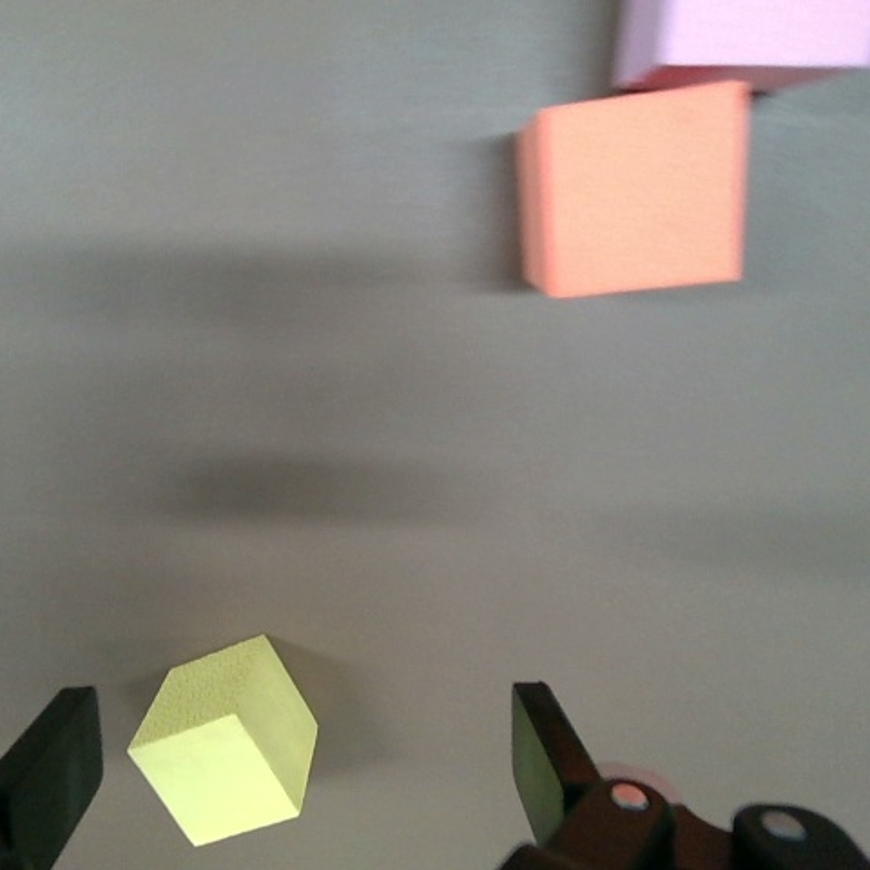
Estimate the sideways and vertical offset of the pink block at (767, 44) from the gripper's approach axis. right by 13.5 centimetres, up by 17.1 centimetres
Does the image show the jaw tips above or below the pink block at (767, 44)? below
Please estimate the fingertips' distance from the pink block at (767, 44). 22.6 centimetres
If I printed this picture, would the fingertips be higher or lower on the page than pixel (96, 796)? higher
